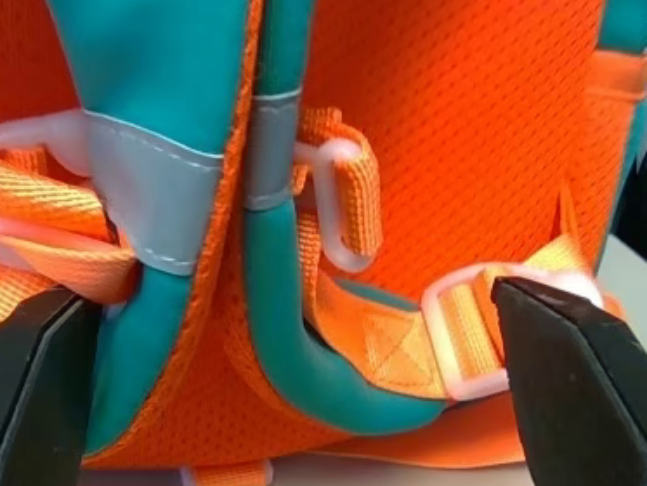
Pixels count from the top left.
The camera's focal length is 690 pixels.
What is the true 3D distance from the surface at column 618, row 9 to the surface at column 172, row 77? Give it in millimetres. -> That's roughly 117 mm.
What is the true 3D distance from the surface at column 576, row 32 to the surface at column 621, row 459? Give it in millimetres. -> That's roughly 101 mm.
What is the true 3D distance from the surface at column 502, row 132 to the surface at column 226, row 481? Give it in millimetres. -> That's roughly 108 mm.
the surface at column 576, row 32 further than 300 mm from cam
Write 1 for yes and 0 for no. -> 0
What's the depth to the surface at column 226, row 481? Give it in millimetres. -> 171 mm, roughly.
